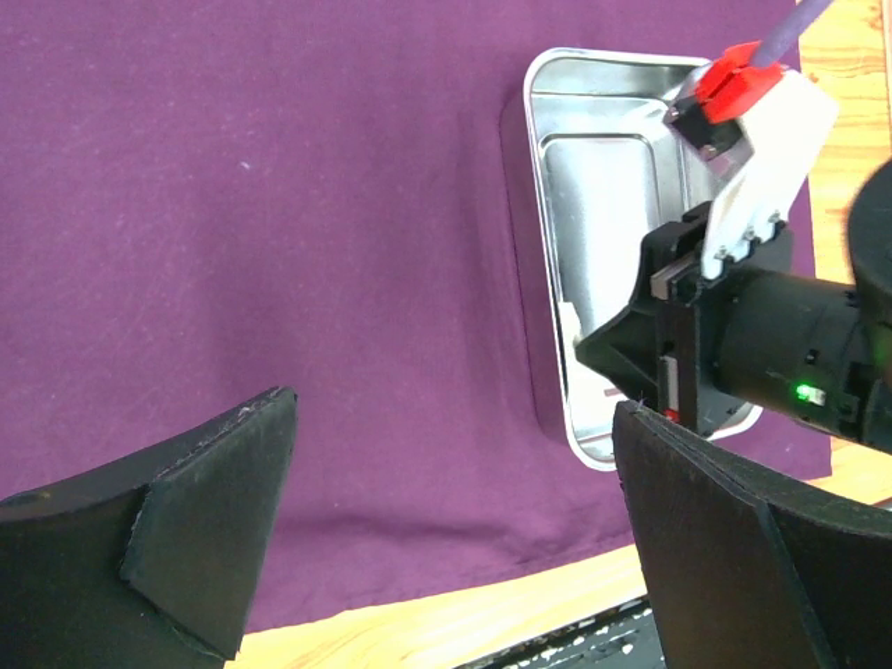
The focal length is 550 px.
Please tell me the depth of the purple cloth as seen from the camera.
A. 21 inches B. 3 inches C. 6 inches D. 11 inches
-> D. 11 inches
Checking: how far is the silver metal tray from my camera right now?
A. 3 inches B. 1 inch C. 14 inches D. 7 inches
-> C. 14 inches
